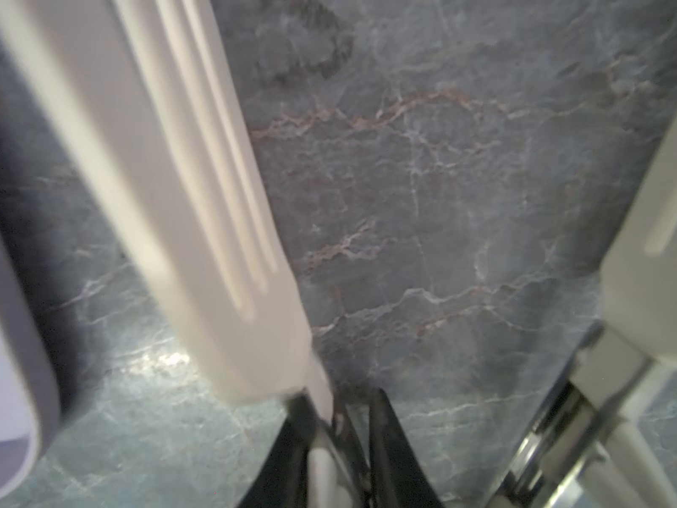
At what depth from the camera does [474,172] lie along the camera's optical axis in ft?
0.263

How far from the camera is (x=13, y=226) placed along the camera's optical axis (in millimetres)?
80

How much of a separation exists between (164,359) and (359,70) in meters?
0.101

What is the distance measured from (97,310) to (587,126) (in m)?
0.151

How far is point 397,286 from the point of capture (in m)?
0.089

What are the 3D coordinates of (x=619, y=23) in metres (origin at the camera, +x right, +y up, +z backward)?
(0.072, 0.055, -0.070)

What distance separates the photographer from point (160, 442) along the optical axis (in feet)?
0.341

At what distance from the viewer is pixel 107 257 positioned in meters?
0.083

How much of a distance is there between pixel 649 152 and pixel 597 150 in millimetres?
15

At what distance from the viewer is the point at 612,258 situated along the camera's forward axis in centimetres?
8.7

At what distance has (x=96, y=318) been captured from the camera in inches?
3.49

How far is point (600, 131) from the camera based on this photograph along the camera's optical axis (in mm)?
78

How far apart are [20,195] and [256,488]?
9.4 cm

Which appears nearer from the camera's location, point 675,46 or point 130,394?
point 675,46

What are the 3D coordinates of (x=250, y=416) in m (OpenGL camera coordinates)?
(-0.031, -0.053, -0.102)

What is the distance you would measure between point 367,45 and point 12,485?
0.157 meters

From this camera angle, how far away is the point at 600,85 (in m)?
0.074

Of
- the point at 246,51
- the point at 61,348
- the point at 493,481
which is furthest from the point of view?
the point at 493,481

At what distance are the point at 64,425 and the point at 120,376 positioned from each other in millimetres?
29

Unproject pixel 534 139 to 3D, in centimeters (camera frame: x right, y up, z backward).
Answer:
(5.4, 3.0, -7.8)

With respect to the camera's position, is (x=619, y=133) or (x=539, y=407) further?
(x=539, y=407)

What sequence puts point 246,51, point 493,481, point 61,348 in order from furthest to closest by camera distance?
point 493,481 > point 61,348 > point 246,51

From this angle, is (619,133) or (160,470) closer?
(619,133)
